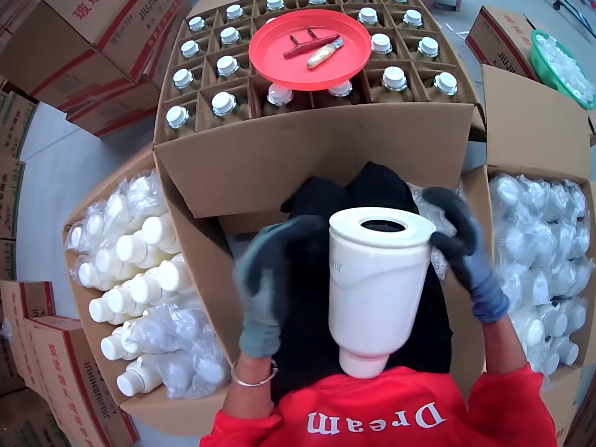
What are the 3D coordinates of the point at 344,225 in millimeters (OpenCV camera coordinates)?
(53, 2, 293)

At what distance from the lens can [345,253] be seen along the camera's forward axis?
0.27m

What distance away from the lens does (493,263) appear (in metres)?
0.48

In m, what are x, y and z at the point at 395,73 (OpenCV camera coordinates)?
(0.185, -0.292, 0.409)

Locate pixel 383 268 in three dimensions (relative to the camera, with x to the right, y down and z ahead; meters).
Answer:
(0.092, 0.047, 0.261)

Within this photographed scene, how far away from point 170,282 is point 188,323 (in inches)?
4.63

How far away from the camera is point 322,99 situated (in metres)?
0.50

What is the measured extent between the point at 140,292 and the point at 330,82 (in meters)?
0.70

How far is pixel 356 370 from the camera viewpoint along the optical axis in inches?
13.18

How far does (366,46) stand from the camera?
39.0 cm

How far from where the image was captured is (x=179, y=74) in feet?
1.58

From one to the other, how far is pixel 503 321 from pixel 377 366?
7.77 inches

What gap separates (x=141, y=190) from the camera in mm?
597

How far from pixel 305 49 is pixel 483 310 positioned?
0.54 metres

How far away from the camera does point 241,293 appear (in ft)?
0.84

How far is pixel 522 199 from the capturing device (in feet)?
1.61

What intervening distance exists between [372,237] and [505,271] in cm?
49.4
